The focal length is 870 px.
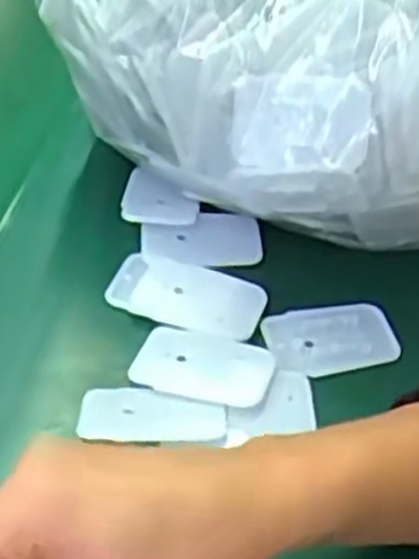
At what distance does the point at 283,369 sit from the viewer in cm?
44.0

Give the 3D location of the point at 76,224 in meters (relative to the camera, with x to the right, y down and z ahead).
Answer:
(-0.078, -0.032, 0.518)

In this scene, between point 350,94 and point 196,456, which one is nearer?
point 196,456

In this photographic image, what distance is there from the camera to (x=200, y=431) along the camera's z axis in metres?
0.403

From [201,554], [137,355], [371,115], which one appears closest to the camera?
[201,554]

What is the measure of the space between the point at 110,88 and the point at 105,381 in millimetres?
157

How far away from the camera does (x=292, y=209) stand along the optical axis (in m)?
0.454

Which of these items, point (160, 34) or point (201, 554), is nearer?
point (201, 554)

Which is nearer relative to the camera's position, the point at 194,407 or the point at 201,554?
the point at 201,554

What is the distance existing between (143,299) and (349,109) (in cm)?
14.8

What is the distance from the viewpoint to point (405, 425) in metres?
0.345

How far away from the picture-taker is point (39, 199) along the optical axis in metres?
0.540

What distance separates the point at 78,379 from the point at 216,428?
80 mm

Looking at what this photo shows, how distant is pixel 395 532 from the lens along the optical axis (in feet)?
1.101

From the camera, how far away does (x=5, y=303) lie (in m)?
0.476

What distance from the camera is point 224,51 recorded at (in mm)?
425

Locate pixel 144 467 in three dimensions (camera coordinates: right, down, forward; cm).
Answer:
(-2.2, 6.4, 29.1)

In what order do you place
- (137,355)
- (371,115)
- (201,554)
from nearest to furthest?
1. (201,554)
2. (371,115)
3. (137,355)

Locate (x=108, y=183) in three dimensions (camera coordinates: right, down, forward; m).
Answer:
(-0.063, -0.060, 0.550)

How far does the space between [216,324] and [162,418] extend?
70mm

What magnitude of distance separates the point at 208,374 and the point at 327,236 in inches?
4.91

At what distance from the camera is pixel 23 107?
58.3 cm

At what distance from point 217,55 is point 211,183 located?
8.1 cm
